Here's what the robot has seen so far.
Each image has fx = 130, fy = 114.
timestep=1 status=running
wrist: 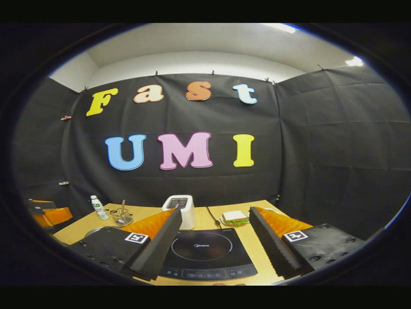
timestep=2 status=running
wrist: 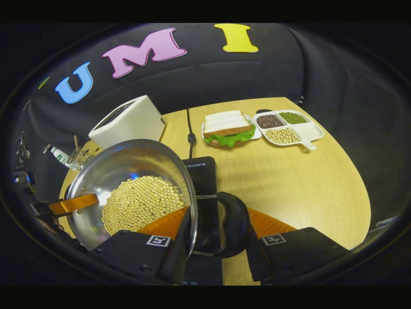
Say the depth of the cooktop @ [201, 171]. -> 19.7 centimetres.
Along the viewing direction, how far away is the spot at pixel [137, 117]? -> 26.7 centimetres.
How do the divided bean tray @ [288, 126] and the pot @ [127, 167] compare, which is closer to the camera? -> The pot.
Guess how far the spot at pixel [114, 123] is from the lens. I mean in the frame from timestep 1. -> 78.0 centimetres.
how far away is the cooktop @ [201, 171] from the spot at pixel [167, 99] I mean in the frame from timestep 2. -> 52.5 centimetres.
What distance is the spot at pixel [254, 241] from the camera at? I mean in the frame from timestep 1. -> 35.9 centimetres.
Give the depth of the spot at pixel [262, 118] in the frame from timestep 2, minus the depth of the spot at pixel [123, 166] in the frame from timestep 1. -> -49.7 centimetres.
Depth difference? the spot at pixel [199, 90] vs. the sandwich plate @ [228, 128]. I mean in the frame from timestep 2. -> 28.7 centimetres.
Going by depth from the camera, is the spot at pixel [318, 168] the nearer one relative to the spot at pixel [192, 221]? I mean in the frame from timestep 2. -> No.
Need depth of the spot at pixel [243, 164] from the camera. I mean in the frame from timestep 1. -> 90.9 centimetres.
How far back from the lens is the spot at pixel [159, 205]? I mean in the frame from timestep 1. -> 83.9 centimetres.
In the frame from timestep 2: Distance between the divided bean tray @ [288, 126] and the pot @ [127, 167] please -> 36.5 centimetres.
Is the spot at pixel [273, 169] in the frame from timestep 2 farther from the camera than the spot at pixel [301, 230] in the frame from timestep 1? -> Yes.
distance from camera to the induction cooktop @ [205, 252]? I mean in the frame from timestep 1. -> 29.5 centimetres.
